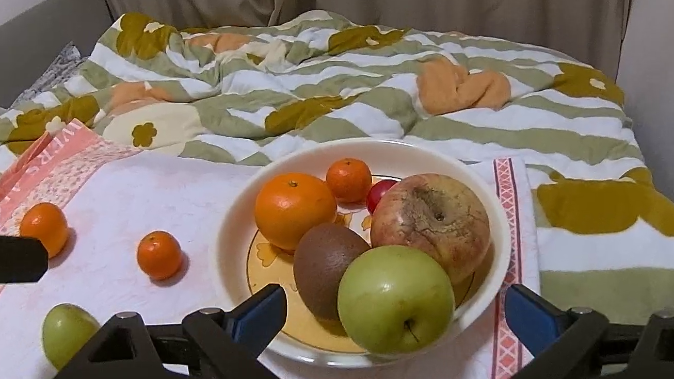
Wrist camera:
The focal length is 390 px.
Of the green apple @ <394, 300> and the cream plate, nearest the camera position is the green apple.
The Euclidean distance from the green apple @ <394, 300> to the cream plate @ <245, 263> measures 143 millimetres.
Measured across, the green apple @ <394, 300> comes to 53 millimetres.
